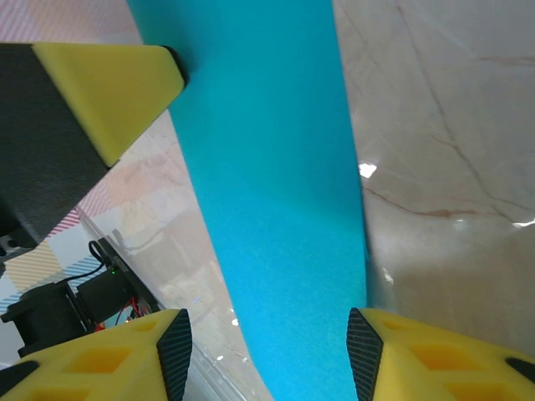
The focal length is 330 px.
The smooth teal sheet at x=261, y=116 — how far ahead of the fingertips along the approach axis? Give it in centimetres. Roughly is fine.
3 centimetres
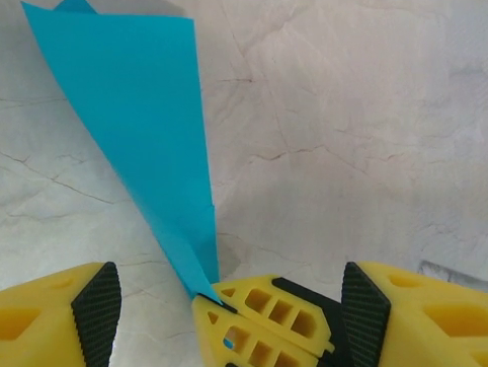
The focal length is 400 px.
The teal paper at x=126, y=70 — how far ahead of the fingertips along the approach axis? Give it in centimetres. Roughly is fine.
11 centimetres
